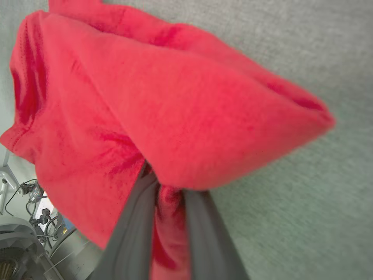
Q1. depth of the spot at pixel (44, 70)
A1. about 15.3 cm

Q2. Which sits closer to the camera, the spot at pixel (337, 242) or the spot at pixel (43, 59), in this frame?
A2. the spot at pixel (337, 242)

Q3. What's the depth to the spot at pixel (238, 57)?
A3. about 9.8 cm

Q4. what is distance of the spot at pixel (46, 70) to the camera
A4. about 15.3 cm

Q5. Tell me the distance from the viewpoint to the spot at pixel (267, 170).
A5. about 10.7 cm

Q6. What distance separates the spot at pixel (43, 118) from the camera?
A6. about 16.3 cm

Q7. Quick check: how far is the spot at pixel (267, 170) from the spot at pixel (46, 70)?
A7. about 18.9 cm

